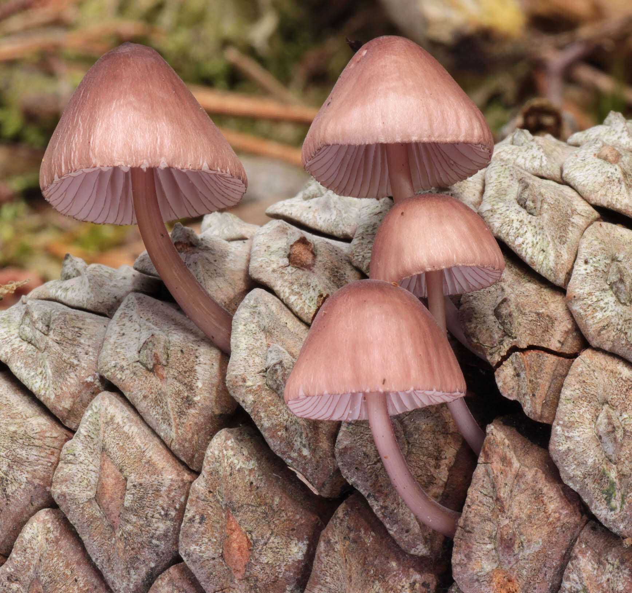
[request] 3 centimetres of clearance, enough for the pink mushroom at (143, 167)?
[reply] yes
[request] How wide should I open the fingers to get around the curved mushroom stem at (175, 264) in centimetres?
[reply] 0.2 centimetres
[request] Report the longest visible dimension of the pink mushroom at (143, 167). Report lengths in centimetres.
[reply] 2.2 centimetres
